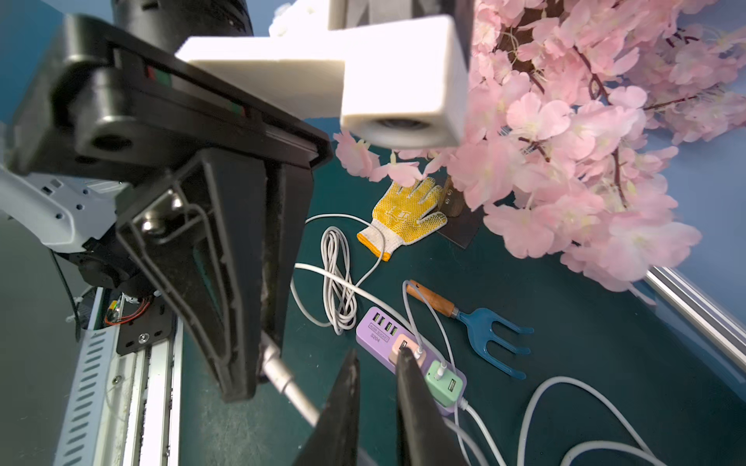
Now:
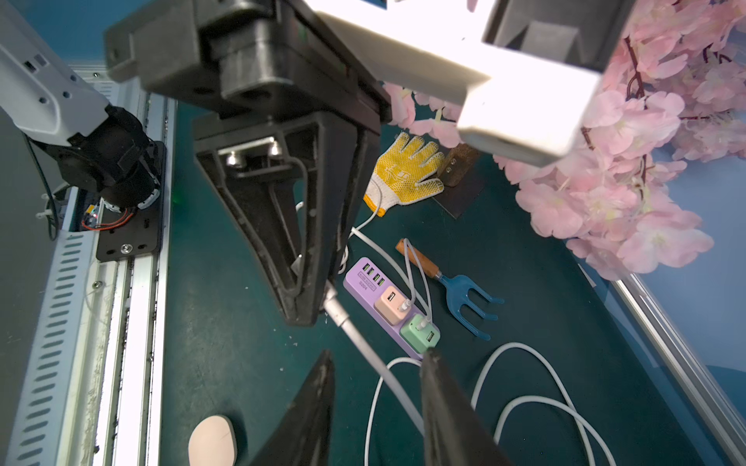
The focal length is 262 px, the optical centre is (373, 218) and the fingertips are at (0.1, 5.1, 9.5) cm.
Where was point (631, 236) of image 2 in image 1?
[608, 242]
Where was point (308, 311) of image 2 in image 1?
[241, 380]
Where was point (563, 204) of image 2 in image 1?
[531, 221]
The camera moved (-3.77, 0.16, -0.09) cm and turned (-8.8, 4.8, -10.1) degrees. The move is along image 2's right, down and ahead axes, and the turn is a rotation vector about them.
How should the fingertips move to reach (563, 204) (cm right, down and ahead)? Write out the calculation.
Same point in image 1: (531, 221)
Lens distortion: small
Without the rotation = (531, 221) rotated by (8.8, -4.8, 10.1) degrees = (503, 206)
Shift in x = 503 - 563 = -60 px
Pixels from centre = 503 - 373 = 130 px
Depth = (focal length * move right - pixels from centre * move ahead) / shift = (262 * (-3.77) - 130 * (-0.09)) / (-60) = (-987.74 - (-11.7)) / (-60) = -976.04 / (-60) = 16.3 cm
Right of the camera = (x - centre x) * depth / focal length = (563 - 373) * 16.3 / 262 = 11.8 cm
Down from the camera = (y - centre y) * depth / focal length = (204 - 218) * 16.3 / 262 = -0.9 cm
Offset = (right, down, depth) - fingertips = (11.8, -0.9, 16.3) - (0.1, 5.1, 9.5) = (11.7, -6.0, 6.8) cm
Between the fingers? no
